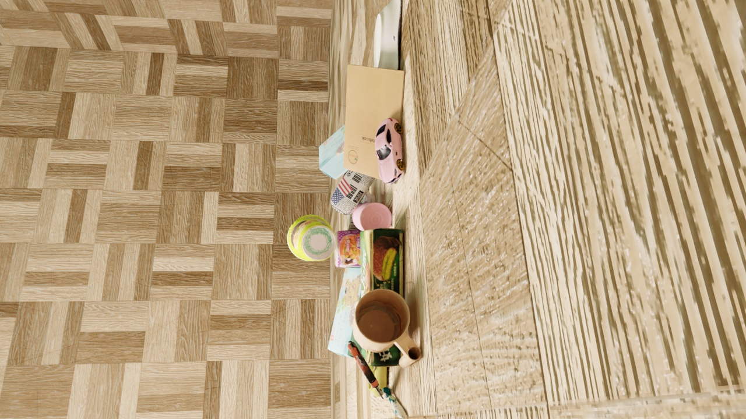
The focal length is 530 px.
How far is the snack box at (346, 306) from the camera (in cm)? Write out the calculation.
Edge pixels: (353, 267), (337, 354)
Actual span ≈ 17.6 cm
Apparent span = √((353 − 337)² + (354 − 267)²) = 88 px
Depth = focal length × actual span ÷ apparent span = 530 × 17.6 ÷ 88 = 106.0 cm
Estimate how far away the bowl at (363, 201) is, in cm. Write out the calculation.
Edge pixels: (371, 193), (348, 229)
Actual span ≈ 10.4 cm
Apparent span = √((371 − 348)² + (229 − 193)²) = 43 px
Depth = focal length × actual span ÷ apparent span = 530 × 10.4 ÷ 43 = 128.2 cm
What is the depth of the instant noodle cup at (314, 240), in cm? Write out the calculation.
Edge pixels: (286, 237), (335, 238)
Actual span ≈ 11.3 cm
Apparent span = √((335 − 286)² + (238 − 237)²) = 49 px
Depth = focal length × actual span ÷ apparent span = 530 × 11.3 ÷ 49 = 122.2 cm
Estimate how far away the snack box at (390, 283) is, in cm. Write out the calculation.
Edge pixels: (388, 228), (380, 366)
Actual span ≈ 25.2 cm
Apparent span = √((388 − 380)² + (366 − 228)²) = 138 px
Depth = focal length × actual span ÷ apparent span = 530 × 25.2 ÷ 138 = 96.8 cm
